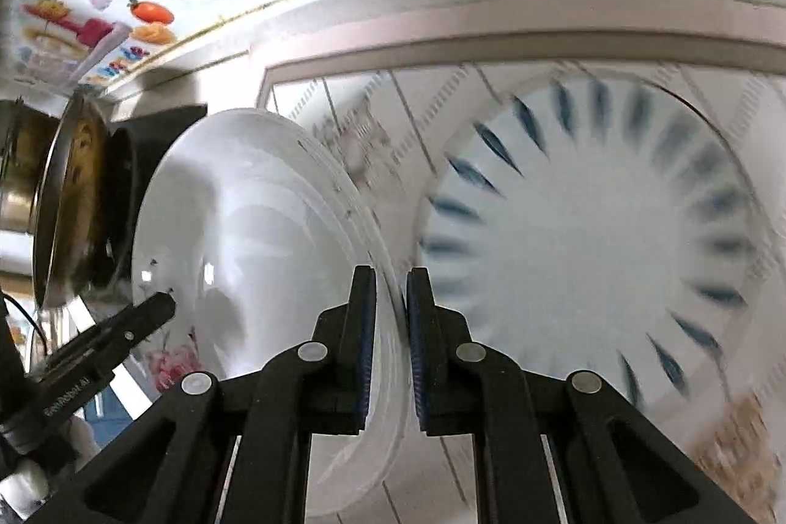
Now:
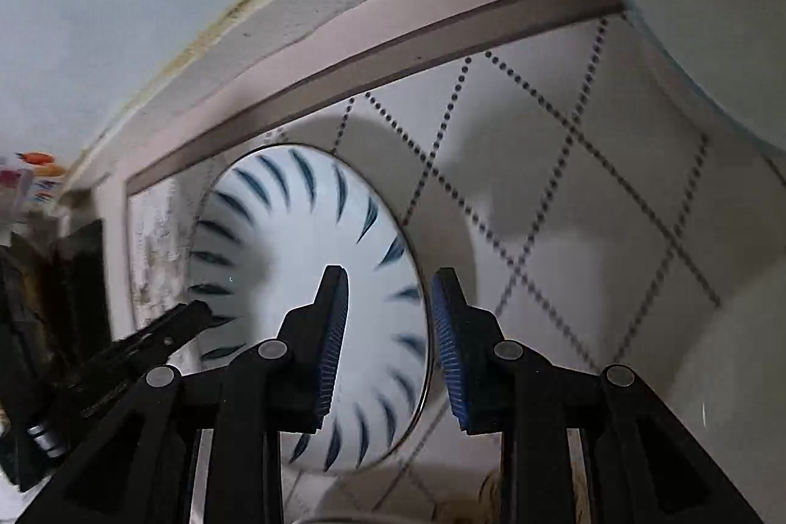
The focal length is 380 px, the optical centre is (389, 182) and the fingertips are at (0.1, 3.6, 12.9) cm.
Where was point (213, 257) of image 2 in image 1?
[470, 178]
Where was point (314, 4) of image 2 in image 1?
out of view
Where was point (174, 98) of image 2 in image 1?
out of view
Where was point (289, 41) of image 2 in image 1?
out of view
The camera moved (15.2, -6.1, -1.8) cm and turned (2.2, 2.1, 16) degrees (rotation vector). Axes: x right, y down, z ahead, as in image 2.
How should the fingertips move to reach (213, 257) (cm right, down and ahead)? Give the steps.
Same point in image 1: (470, 178)
Lens distortion: noticeable, but triangulation still works here
With the camera's turn undone = (470, 178) rotated by (-2.2, -2.1, -16) degrees = (453, 172)
Shift in x = 453 - 213 = 240 px
Pixels from centre = 453 - 389 = 64 px
Depth = (focal length * move right - pixels from centre * move ahead) / shift = (380 * 15.2 - 64 * (-1.8)) / 240 = (5776 - (-115.2)) / 240 = 5891.2 / 240 = 24.5 cm
Right of the camera ≈ -12.4 cm
Down from the camera ≈ 5.4 cm
Offset = (right, down, depth) - fingertips = (-12.4, 5.4, 24.5) - (0.1, 3.6, 12.9) = (-12.5, 1.8, 11.6) cm
Would the fingertips close on that exact spot? no
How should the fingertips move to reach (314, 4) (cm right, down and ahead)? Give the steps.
Same point in image 1: out of view, so can't triangulate
Estimated depth ≈ 19.3 cm
Right of the camera ≈ -4.2 cm
Down from the camera ≈ -9.9 cm
Offset = (right, down, depth) - fingertips = (-4.2, -9.9, 19.3) - (0.1, 3.6, 12.9) = (-4.3, -13.5, 6.4) cm
Would the fingertips close on that exact spot? no
